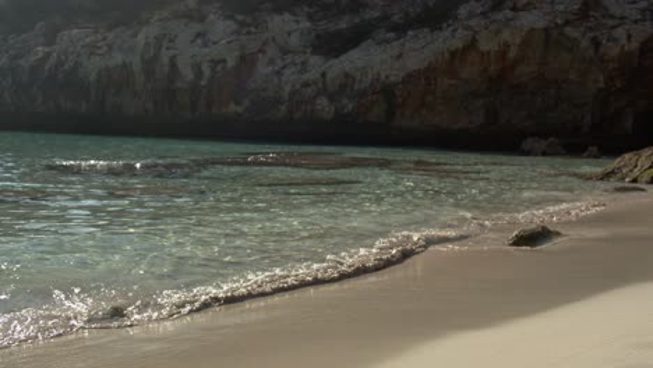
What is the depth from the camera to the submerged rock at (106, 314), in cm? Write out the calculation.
Opposite edges: (85, 321), (126, 308)
True size across the line of sight ≈ 26.5 cm
Size in the image = √((126 - 85)² + (321 - 308)²) = 43 px
Focal length ≈ 700 px
Distance = focal length · true size / size in the image = 700 · 26.5 / 43 = 431.4 cm
